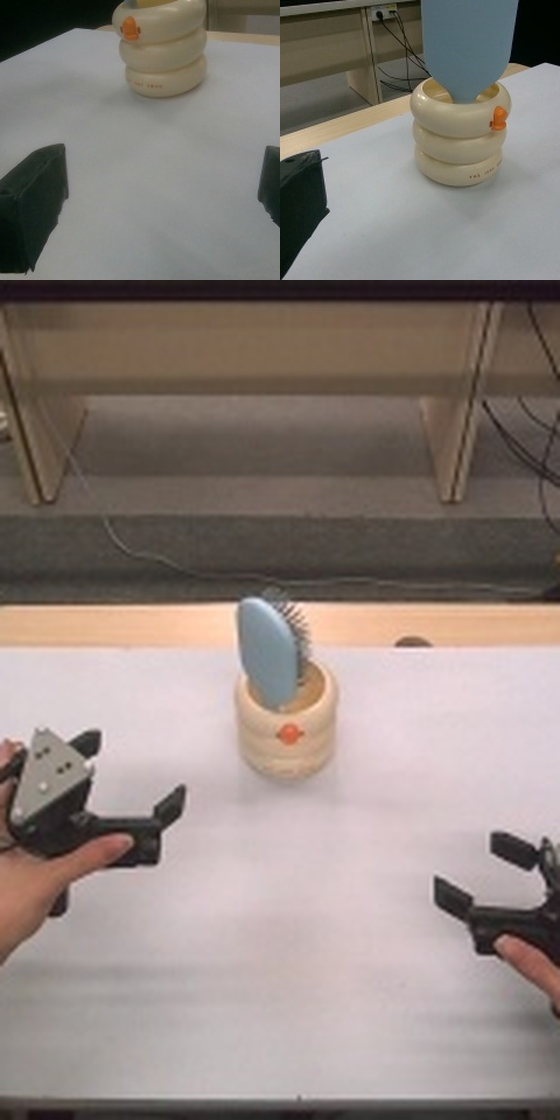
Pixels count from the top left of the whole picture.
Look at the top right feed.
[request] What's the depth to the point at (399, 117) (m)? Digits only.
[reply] 0.422
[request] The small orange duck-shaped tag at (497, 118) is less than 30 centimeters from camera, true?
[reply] yes
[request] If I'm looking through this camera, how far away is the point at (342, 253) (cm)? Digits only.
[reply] 22.1
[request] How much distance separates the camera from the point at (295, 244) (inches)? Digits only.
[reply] 2.9
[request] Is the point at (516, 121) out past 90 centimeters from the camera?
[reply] no
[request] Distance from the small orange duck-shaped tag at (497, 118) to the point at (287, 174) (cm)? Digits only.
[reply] 19.1
